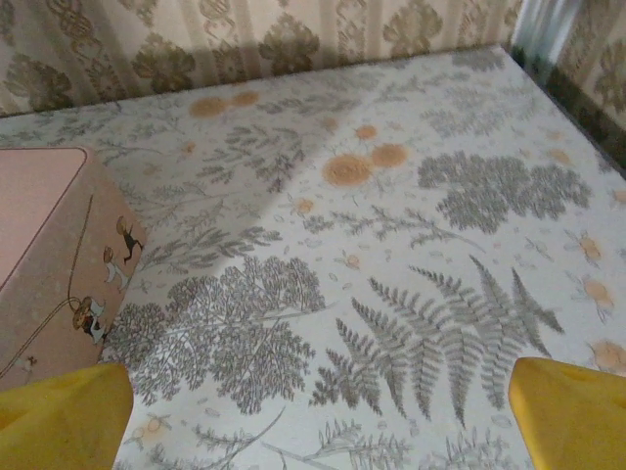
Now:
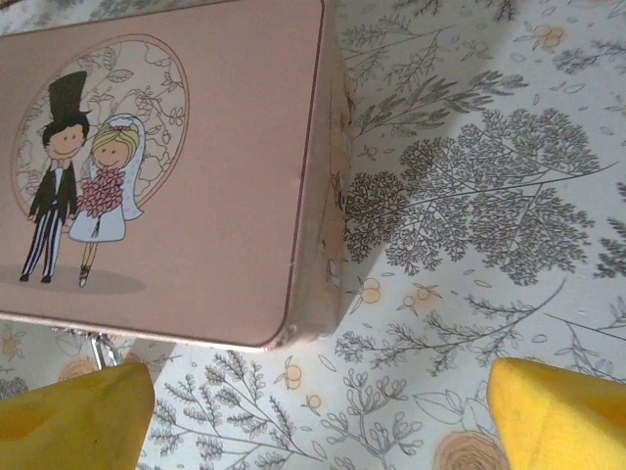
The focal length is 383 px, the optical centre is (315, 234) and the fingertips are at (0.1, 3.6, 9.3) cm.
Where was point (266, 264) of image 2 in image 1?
out of view
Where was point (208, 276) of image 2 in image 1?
out of view
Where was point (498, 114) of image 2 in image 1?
[256, 259]
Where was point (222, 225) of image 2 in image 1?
out of view
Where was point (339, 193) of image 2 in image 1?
[89, 317]
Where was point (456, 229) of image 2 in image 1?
[200, 358]
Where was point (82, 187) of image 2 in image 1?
out of view
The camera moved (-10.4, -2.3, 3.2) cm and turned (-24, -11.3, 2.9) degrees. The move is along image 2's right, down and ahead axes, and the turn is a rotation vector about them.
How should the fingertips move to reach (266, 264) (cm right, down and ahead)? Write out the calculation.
Match in image 1: out of view, so can't triangulate
Estimated depth ≈ 15.9 cm
Right of the camera = (x − centre x) × depth / focal length = (266 − 315) × 15.9 / 383 = -2.0 cm
Down from the camera = (y − centre y) × depth / focal length = (264 − 234) × 15.9 / 383 = 1.2 cm
Offset = (right, down, depth) − fingertips = (-2.0, 1.2, 15.9) − (0.1, 3.6, 9.3) = (-2.1, -2.4, 6.6) cm
Between the fingers? no
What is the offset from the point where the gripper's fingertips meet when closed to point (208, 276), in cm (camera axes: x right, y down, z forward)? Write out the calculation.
Match in image 1: out of view, so can't triangulate
Estimated depth ≈ 16.5 cm
Right of the camera = (x − centre x) × depth / focal length = (208 − 315) × 16.5 / 383 = -4.6 cm
Down from the camera = (y − centre y) × depth / focal length = (276 − 234) × 16.5 / 383 = 1.8 cm
Offset = (right, down, depth) − fingertips = (-4.6, 1.8, 16.5) − (0.1, 3.6, 9.3) = (-4.7, -1.8, 7.2) cm
Between the fingers? no
